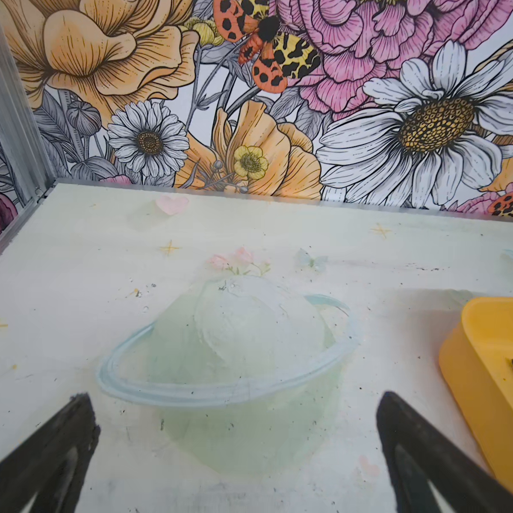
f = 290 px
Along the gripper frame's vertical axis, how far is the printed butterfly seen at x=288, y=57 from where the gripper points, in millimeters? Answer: 131 up
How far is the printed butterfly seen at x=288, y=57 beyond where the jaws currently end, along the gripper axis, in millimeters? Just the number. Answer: 403
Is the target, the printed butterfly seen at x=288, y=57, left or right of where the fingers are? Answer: right
